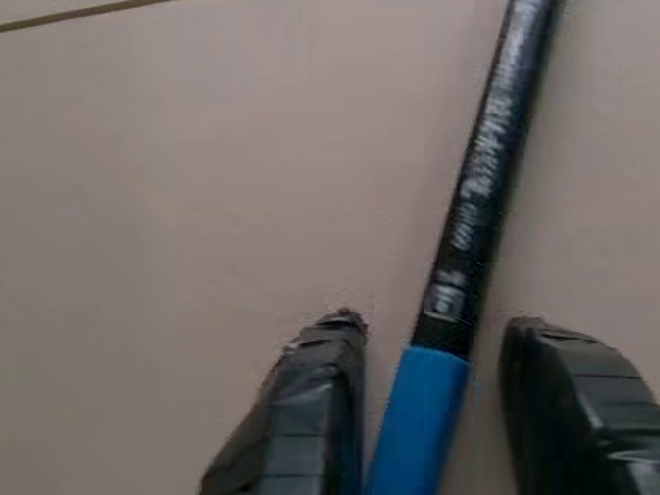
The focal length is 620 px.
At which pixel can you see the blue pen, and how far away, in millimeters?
[475, 241], 97 millimeters

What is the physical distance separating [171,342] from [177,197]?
2.8 centimetres

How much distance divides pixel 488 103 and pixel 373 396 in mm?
54

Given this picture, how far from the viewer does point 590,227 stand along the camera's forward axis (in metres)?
0.107

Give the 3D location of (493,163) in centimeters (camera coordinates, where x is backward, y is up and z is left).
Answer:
(-10.1, 1.4, -2.7)

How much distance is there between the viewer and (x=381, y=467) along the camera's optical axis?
8.7 cm

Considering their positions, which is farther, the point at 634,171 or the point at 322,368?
the point at 634,171

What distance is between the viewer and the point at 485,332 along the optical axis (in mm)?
103

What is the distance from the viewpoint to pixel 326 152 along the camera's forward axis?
0.118 meters

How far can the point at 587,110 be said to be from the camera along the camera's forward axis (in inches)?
4.55

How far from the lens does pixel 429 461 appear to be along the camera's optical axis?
0.086 m

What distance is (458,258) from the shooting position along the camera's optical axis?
0.096m

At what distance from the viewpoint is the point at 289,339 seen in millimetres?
106

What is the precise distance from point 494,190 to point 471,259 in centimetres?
1.3

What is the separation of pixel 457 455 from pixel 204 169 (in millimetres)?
70

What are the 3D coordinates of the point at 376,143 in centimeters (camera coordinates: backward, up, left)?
(-11.8, 2.0, -0.9)

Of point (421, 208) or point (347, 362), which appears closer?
point (347, 362)

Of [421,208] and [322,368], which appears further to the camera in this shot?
[421,208]
